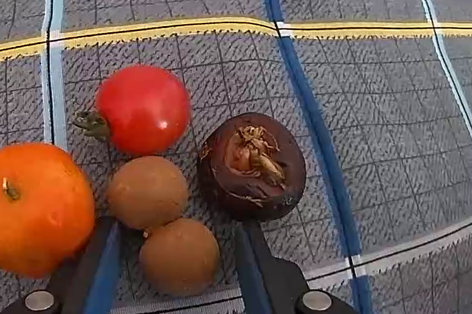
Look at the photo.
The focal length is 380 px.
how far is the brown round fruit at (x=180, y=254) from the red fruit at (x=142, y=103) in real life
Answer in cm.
4.8 cm

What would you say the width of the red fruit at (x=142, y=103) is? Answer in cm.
3.1 cm or so.

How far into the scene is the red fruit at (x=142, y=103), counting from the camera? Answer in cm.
The depth is 12.0 cm.

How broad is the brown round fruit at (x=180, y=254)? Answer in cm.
About 2.4 cm, judging by the image.

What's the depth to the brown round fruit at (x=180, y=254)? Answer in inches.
Depth: 4.3 in.

